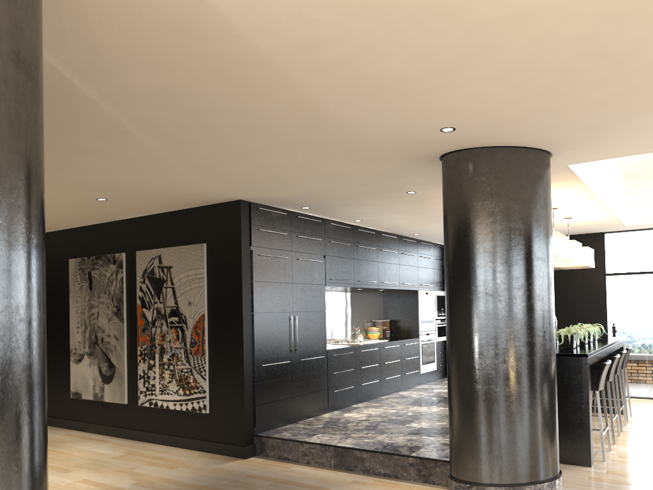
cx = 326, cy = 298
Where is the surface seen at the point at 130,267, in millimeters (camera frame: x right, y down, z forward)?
(-2425, -387, 6963)

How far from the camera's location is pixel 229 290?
605 centimetres

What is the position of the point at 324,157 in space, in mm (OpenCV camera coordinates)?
(-13, -1108, 4425)

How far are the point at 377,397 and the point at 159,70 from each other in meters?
6.35

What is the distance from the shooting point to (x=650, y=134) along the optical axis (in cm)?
401

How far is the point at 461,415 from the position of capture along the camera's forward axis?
14.0ft

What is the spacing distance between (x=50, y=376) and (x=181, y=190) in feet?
13.4

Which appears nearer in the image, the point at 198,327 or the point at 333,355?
the point at 198,327

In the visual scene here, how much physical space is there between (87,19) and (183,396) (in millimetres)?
4715

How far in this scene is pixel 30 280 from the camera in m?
1.39

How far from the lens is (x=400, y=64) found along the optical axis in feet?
9.07

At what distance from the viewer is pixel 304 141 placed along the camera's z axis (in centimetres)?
398

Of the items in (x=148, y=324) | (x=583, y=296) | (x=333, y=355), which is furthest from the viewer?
(x=583, y=296)

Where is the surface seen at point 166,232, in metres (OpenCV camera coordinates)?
(-1.88, -0.78, 6.60)

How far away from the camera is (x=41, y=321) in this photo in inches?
57.2

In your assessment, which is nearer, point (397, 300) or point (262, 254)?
point (262, 254)

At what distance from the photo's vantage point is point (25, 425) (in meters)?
1.36

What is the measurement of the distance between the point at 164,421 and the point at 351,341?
2934mm

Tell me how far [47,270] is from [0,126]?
739cm

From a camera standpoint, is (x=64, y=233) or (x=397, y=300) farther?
(x=397, y=300)

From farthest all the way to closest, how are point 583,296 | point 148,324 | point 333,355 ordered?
point 583,296 > point 333,355 > point 148,324

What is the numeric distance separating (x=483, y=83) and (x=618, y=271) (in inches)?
295

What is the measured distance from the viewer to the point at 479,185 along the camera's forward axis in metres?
4.23
